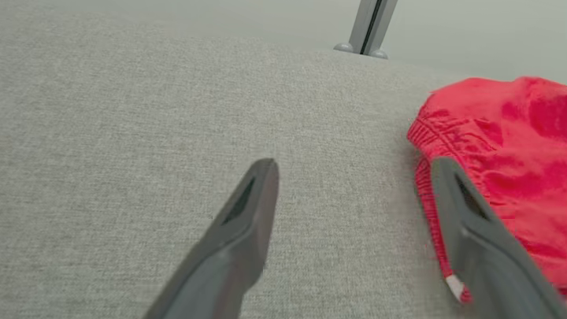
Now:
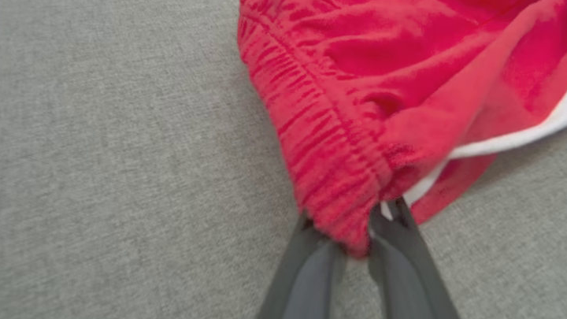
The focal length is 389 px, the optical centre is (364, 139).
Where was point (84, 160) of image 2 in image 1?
[310, 191]
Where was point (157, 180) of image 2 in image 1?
[349, 217]
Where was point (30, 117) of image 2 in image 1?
[280, 155]
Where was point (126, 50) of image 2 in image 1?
[332, 129]
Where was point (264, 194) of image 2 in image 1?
[408, 248]
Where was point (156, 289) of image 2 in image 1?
[346, 279]
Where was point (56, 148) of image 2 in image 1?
[295, 179]
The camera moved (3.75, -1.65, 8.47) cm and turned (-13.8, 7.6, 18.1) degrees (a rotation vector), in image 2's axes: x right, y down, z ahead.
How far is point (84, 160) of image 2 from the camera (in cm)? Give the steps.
Match in image 1: (310, 191)
Lens distortion: too large to triangulate
Estimated depth ≈ 12.6 cm
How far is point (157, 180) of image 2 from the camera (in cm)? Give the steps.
Match in image 1: (349, 217)
Lens distortion: small
Corrected for the turn = (349, 217) rotated by (13.8, -7.6, -18.1) degrees = (308, 133)
Parallax in x = 308 - 157 = 151 px
Pixels from centre = 308 - 364 = -56 px
Depth = (focal length · move right - pixels from centre · move ahead) / parallax = (389 · 3.75 - (-56) · 8.47) / 151 = (1458.75 - (-474.32)) / 151 = 1933.07 / 151 = 12.8 cm
